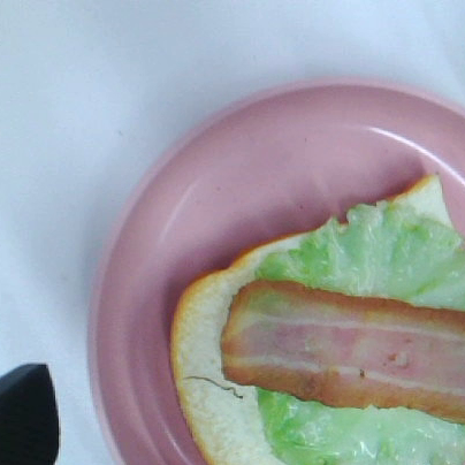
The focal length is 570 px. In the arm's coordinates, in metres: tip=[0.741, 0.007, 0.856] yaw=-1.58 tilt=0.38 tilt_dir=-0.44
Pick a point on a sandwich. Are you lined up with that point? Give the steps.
Sandwich: pixel (288, 414)
Spot straight below the gripper: (234, 327)
Offset right in the picture ≈ 0.023 m
Offset up in the picture ≈ -0.036 m
Picture right, in the arm's axes = (cos(yaw), sin(yaw)) = (cos(-1.58), sin(-1.58)) = (-0.009, -1.000)
Picture up, in the arm's axes = (-sin(yaw), cos(yaw)) = (1.000, -0.009)
Move = offset right · picture right + offset up · picture up = 0.023 · (-0.009, -1.000) + (-0.036) · (1.000, -0.009) = (-0.036, -0.023) m
New position = tip + move = (0.741, 0.007) + (-0.036, -0.023) = (0.705, -0.016) m
Distance to move = √((-0.036)² + (-0.023)²) = 0.043 m
Lined up (within 0.02 m)? 0.043 ≥ 0.02, so no
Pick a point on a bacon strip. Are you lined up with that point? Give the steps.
Bacon strip: pixel (336, 350)
Spot straight below the gripper: (234, 327)
Offset right in the picture ≈ 0.041 m
Offset up in the picture ≈ -0.010 m
Picture right, in the arm's axes = (cos(yaw), sin(yaw)) = (cos(-1.58), sin(-1.58)) = (-0.009, -1.000)
Picture up, in the arm's axes = (-sin(yaw), cos(yaw)) = (1.000, -0.009)
Move = offset right · picture right + offset up · picture up = 0.041 · (-0.009, -1.000) + (-0.010) · (1.000, -0.009) = (-0.010, -0.041) m
New position = tip + move = (0.741, 0.007) + (-0.010, -0.041) = (0.731, -0.034) m
Distance to move = √((-0.010)² + (-0.041)²) = 0.042 m
Lined up (within 0.02 m)? 0.042 ≥ 0.02, so no
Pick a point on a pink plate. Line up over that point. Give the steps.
Pink plate: pixel (305, 150)
Spot straight below the gripper: (234, 327)
Offset right in the picture ≈ 0.031 m
Offset up in the picture ≈ 0.073 m
Picture right, in the arm's axes = (cos(yaw), sin(yaw)) = (cos(-1.58), sin(-1.58)) = (-0.009, -1.000)
Picture up, in the arm's axes = (-sin(yaw), cos(yaw)) = (1.000, -0.009)
Move = offset right · picture right + offset up · picture up = 0.031 · (-0.009, -1.000) + 0.073 · (1.000, -0.009) = (0.073, -0.032) m
New position = tip + move = (0.741, 0.007) + (0.073, -0.032) = (0.814, -0.025) m
Distance to move = √(0.073² + (-0.032)²) = 0.080 m
Lined up before moving (within 0.02 m)? 0.080 ≥ 0.02, so no
